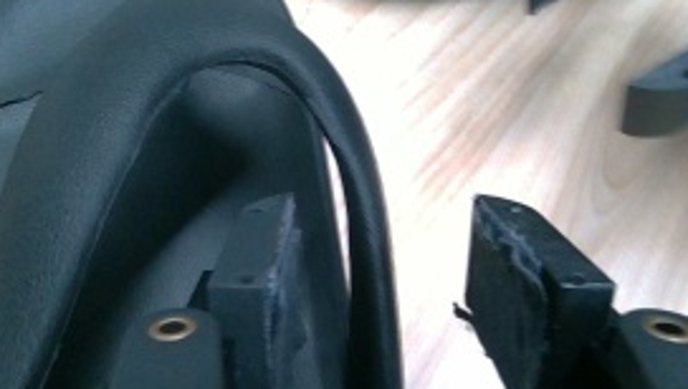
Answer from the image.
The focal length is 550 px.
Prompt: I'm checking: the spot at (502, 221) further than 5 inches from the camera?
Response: No.

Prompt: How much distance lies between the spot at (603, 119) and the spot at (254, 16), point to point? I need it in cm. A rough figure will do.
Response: Approx. 17 centimeters.

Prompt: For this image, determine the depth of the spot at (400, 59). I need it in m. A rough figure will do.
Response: Approx. 0.21 meters.

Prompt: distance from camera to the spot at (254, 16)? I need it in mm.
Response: Approx. 110 millimeters.

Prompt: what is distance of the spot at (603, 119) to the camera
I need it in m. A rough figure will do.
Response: Approx. 0.23 meters.

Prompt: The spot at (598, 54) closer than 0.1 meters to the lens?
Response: No.

